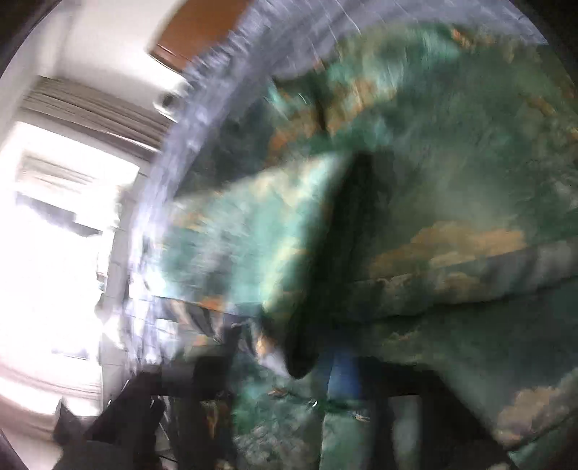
[request] Is the distance from the camera to the point at (x=138, y=106) smaller than the distance from the camera to the point at (x=96, y=207)?
[reply] yes
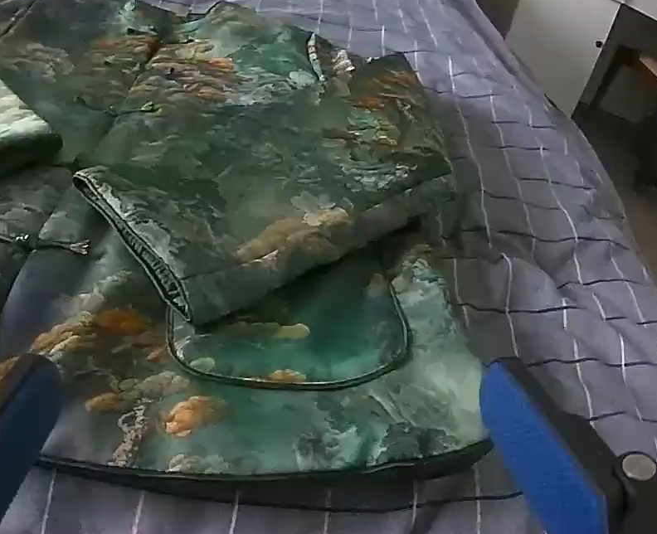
[request] Is the distance from the camera to the point at (x=542, y=131) smaller than the distance from the camera to the point at (x=653, y=35)?
[reply] yes
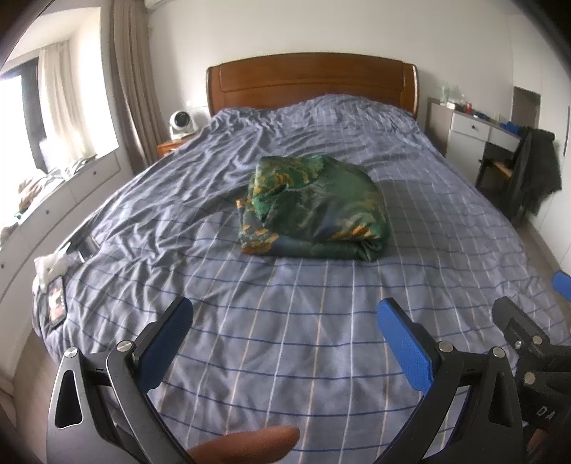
[request] Is the distance from the camera to the point at (x=431, y=318) smaller than the distance from the camera to the point at (x=292, y=72)?
[reply] yes
